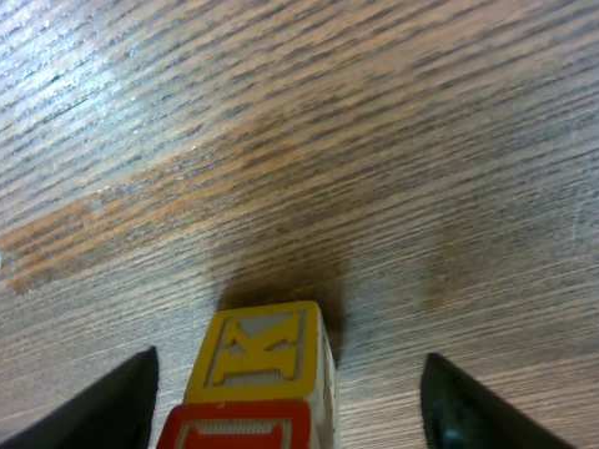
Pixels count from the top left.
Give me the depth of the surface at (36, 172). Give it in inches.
approx. 3.7 in
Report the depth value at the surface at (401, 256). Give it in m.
approx. 0.099 m
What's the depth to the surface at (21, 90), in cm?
approx. 8.4 cm
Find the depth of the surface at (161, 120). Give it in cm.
approx. 8.6 cm
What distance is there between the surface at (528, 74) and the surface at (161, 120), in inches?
approx. 2.9 in
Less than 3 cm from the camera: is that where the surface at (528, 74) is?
no
